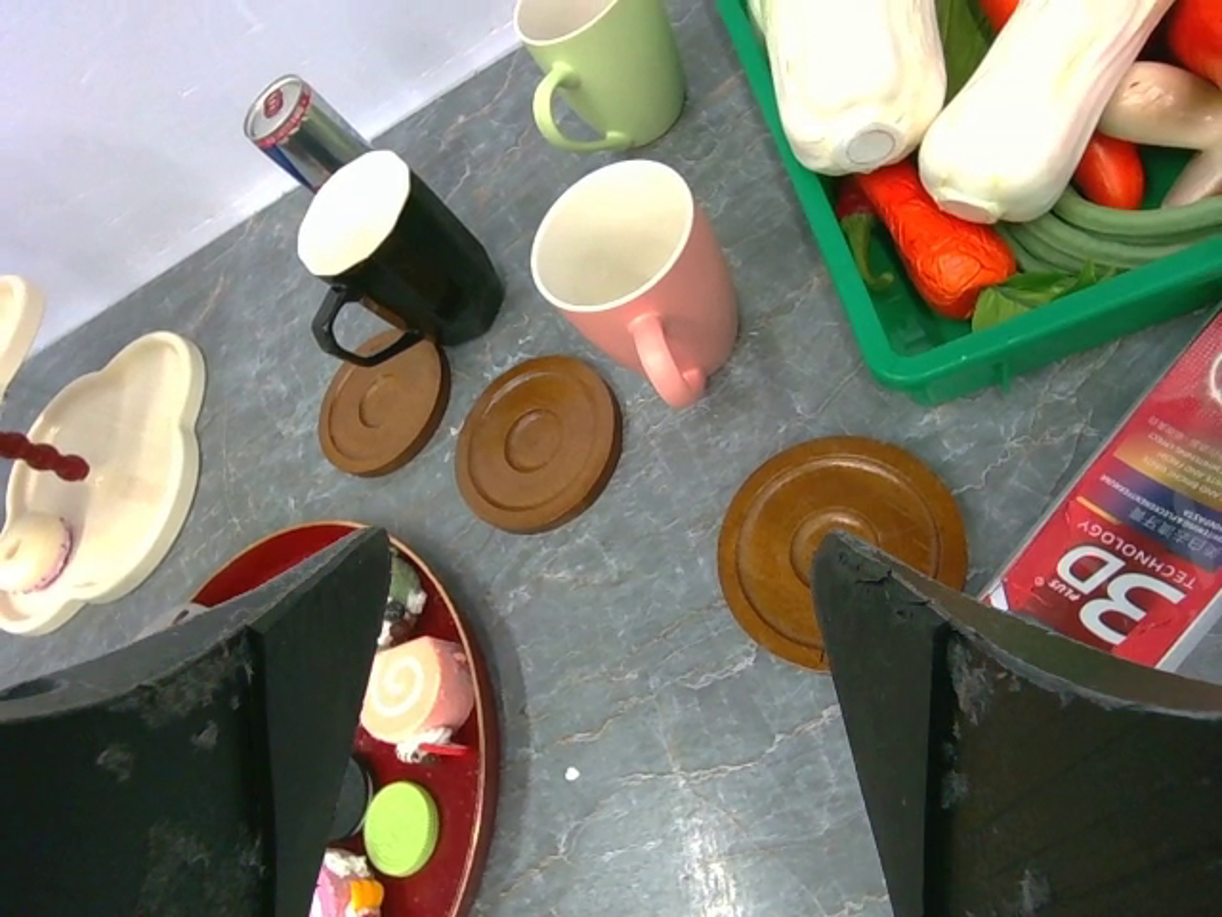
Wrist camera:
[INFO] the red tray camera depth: 15.1 inches
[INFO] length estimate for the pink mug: 4.5 inches
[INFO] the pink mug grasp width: 3.0 inches
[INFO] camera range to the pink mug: 15.2 inches
